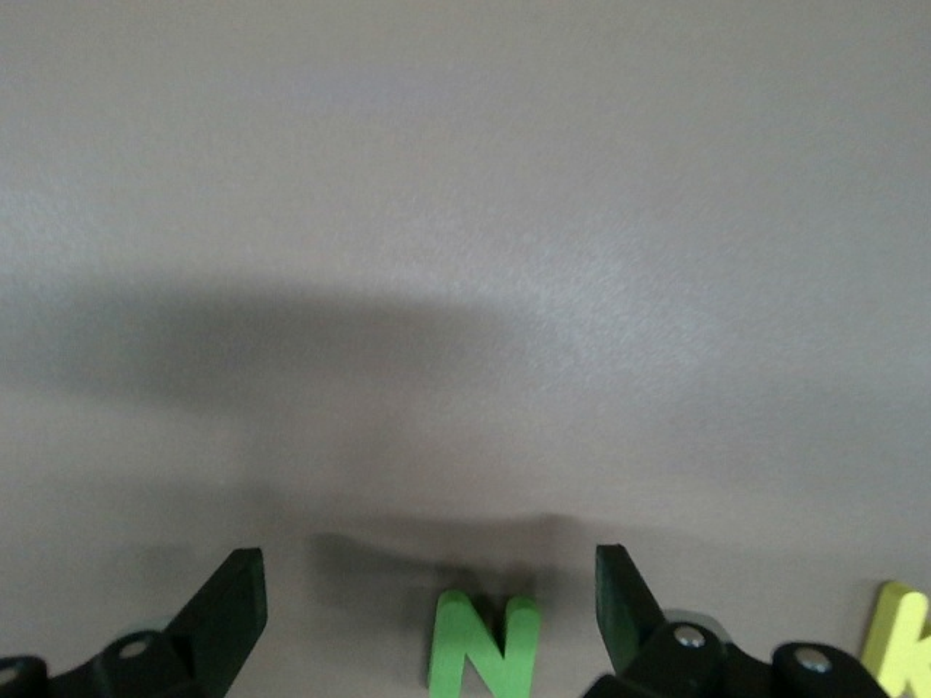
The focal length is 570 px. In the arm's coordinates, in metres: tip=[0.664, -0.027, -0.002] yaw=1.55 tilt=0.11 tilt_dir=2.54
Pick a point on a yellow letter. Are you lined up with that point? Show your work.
Yellow letter: pixel (901, 639)
Going straight down, the gripper lands at: (431, 552)
Offset right in the picture ≈ 0.142 m
Offset up in the picture ≈ -0.029 m
Picture right, in the arm's axes = (cos(yaw), sin(yaw)) = (cos(1.55), sin(1.55)) = (0.021, 1.000)
Picture up, in the arm's axes = (-sin(yaw), cos(yaw)) = (-1.000, 0.021)
Move = offset right * picture right + offset up * picture up = 0.142 * (0.021, 1.000) + (-0.029) * (-1.000, 0.021) = (0.032, 0.141) m
Goal = tip + move = (0.664, -0.027) + (0.032, 0.141) = (0.696, 0.114) m
Distance to move = sqrt(0.032^2 + 0.141^2) = 0.145 m
Lined up (within 0.02 m)? 0.145 >= 0.02, so no
